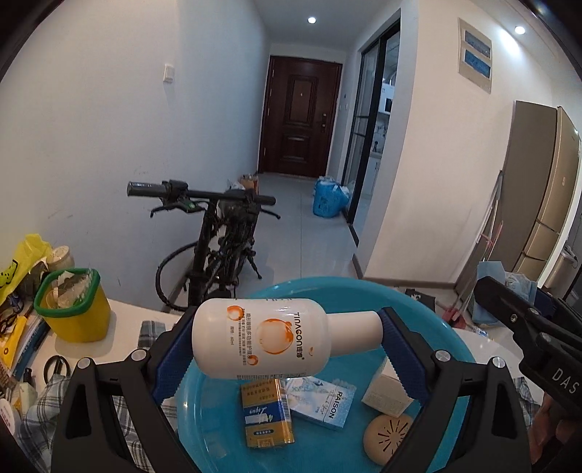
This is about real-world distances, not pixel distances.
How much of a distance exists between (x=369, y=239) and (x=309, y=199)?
155.4 cm

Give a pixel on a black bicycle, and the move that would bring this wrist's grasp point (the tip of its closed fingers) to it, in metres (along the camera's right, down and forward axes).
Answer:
[232, 228], offset (-0.285, -0.121, 0.956)

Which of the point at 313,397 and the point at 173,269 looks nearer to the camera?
the point at 313,397

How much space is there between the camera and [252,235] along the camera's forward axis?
4.549ft

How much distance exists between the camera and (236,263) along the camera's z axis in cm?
117.7

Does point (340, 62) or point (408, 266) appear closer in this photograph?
point (408, 266)

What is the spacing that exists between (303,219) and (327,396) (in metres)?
2.263

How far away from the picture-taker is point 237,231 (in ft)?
3.619

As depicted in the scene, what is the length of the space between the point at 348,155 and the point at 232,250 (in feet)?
7.533

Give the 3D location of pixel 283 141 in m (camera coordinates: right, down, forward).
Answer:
(-0.126, -1.787, 3.561)

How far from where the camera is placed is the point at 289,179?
3716 millimetres

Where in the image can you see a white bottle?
[262, 337]

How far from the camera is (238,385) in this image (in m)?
0.229

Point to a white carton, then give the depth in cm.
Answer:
(387, 395), 20.7 cm

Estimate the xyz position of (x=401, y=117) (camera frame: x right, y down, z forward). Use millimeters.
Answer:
(676, -777, 1075)

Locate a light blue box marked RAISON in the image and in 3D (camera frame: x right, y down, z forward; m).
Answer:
[325, 402], at (0.043, 0.191, 0.222)

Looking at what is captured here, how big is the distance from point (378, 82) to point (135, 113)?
2.073m

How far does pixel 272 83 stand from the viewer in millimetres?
3001

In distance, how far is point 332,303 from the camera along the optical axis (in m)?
0.303

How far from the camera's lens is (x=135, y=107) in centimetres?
59.6

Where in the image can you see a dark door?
[297,115]

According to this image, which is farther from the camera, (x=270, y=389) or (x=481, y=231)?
(x=481, y=231)

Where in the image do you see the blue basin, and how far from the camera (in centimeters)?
(428,320), 26.0 centimeters
